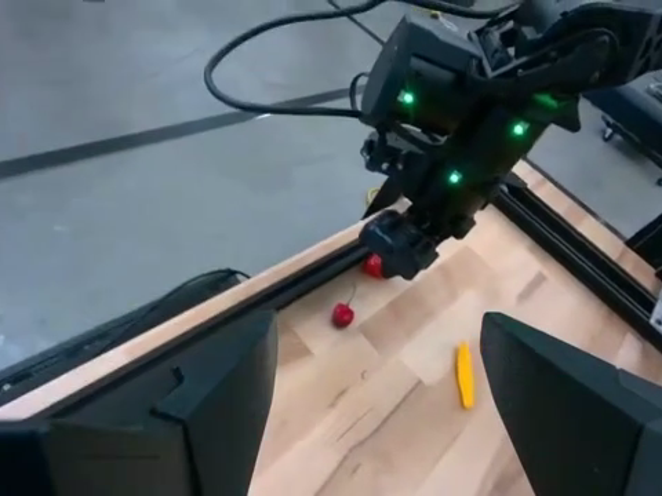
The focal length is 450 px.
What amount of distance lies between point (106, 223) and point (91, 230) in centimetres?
5.0

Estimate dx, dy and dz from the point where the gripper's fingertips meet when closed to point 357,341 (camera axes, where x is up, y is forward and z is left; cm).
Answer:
(-6.6, 30.4, -1.3)

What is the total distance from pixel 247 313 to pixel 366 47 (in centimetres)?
293.1

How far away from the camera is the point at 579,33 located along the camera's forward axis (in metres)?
0.26

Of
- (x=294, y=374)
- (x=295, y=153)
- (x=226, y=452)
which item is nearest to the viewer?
(x=226, y=452)

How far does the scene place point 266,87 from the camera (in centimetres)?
223.2

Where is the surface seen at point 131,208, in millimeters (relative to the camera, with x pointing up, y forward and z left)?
(129, 1476, 653)

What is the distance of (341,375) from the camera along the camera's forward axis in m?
0.39

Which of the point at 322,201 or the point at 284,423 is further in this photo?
the point at 322,201

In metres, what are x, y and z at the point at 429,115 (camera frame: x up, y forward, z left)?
(0.093, 0.310, -0.069)

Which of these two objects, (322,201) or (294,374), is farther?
(322,201)

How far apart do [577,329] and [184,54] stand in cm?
218.7

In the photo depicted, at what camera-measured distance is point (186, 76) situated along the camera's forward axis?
6.778 ft

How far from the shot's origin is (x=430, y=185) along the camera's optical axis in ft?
1.20

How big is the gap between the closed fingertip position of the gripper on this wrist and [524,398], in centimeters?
3.5

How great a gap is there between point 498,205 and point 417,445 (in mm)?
397

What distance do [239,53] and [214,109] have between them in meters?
0.57

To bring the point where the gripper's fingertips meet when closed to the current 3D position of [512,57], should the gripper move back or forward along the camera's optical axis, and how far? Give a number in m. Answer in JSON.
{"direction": "forward", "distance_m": 0.181}

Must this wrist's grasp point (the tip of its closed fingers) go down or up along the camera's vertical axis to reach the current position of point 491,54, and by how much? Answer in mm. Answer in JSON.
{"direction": "up", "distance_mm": 151}

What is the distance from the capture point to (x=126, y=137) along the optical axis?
1686 mm

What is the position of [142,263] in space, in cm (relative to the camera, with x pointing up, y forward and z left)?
(-4.8, 134.9, 56.5)

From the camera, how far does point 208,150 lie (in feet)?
5.86

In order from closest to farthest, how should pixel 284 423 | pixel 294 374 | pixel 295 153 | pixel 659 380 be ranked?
pixel 284 423
pixel 294 374
pixel 659 380
pixel 295 153

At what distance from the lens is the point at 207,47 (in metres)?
2.28

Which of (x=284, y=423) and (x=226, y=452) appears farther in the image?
(x=284, y=423)

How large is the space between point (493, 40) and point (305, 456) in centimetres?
32.7

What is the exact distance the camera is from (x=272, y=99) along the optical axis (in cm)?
217.8
